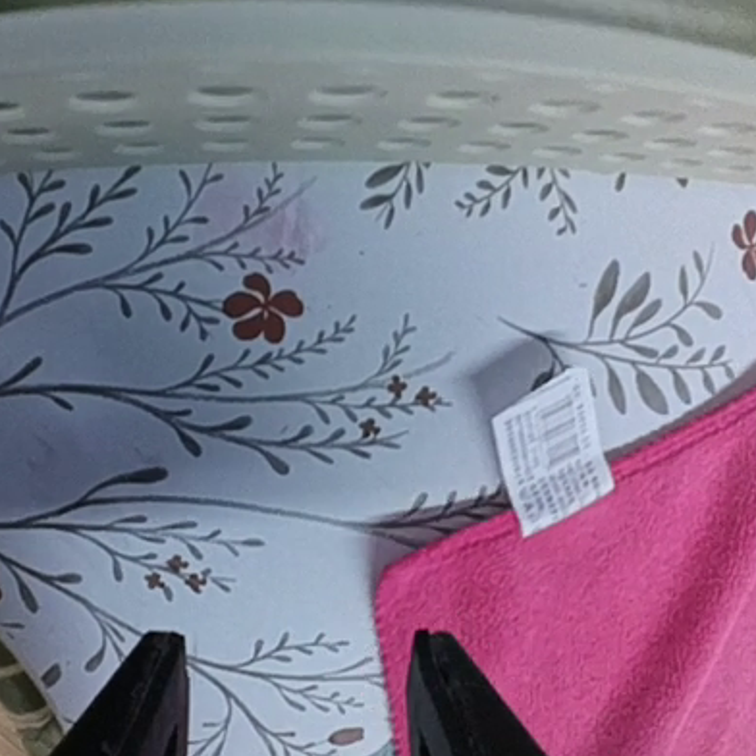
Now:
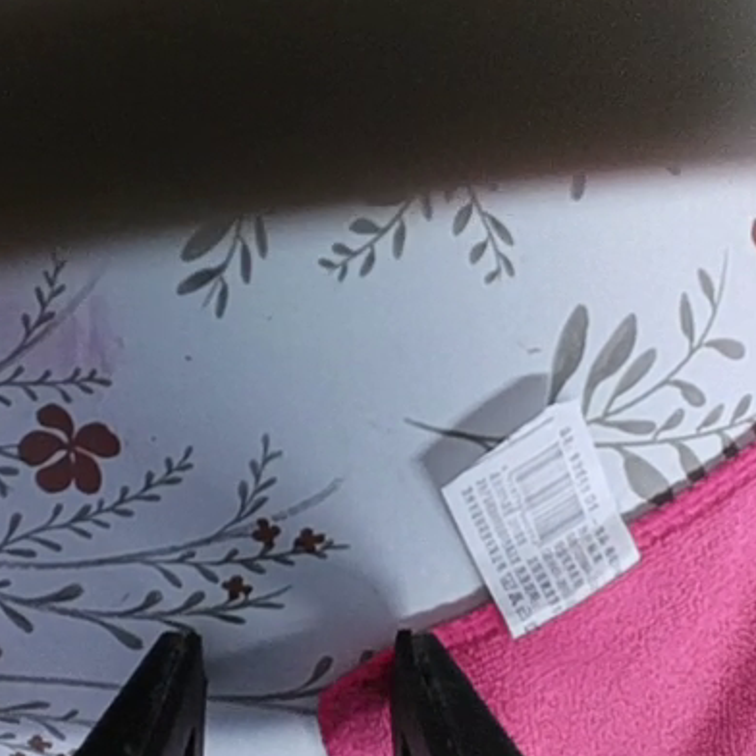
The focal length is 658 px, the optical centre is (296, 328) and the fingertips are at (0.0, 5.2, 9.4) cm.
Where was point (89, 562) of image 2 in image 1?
[262, 398]
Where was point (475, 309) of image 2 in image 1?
[548, 251]
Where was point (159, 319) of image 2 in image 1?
[345, 222]
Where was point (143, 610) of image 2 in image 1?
[296, 441]
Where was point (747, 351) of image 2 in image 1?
[723, 315]
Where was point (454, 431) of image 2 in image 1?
[530, 330]
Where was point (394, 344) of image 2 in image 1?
[496, 265]
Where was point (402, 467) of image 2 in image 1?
[494, 350]
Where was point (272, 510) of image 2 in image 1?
[404, 370]
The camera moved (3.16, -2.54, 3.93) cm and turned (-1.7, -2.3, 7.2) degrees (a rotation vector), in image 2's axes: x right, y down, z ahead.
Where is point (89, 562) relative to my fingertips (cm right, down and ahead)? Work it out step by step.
In image 1: (262, 398)
Lens distortion: large, but it has little effect on this depth
Corrected for the turn = (262, 398) rotated by (1.7, 2.3, -7.2) degrees = (296, 380)
Parallax in x = 296 − 89 = 207 px
Pixels from centre = 296 − 296 = 0 px
Depth = (focal length × move right − pixels from centre × move ahead) ÷ parallax = (658 × 3.16 − 0 × 3.93) ÷ 207 = (2079.28 − 0) ÷ 207 = 2079.28 ÷ 207 = 10.0 cm
Right of the camera ≈ -3.4 cm
Down from the camera ≈ 3.8 cm
From the fingertips = (right, down, depth) − fingertips = (-3.4, 3.8, 10.0) − (0.0, 5.2, 9.4) = (-3.4, -1.4, 0.6) cm
Would closing now pinch that exact spot? maybe
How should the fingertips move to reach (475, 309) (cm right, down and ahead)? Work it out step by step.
In image 1: (548, 251)
Lens distortion: small
Corrected for the turn = (548, 251) rotated by (1.7, 2.3, -7.2) degrees = (567, 196)
Parallax in y = 196 − 309 = -113 px
Pixels from centre = 196 − 328 = -132 px
Depth = (focal length × move down − pixels from centre × move ahead) ÷ parallax = (658 × (-2.54) − (-132) × 3.93) ÷ (-113) = (-1671.32 − (-518.76)) ÷ (-113) = -1152.56 ÷ (-113) = 10.2 cm
Right of the camera = (x − centre x) × depth ÷ focal length = (475 − 296) × 10.2 ÷ 658 = 2.8 cm
Down from the camera = (y − centre y) × depth ÷ focal length = (309 − 328) × 10.2 ÷ 658 = -0.3 cm
From the fingertips = (right, down, depth) − fingertips = (2.8, -0.3, 10.2) − (0.0, 5.2, 9.4) = (2.8, -5.5, 0.8) cm
Would closing now pinch that exact spot? no
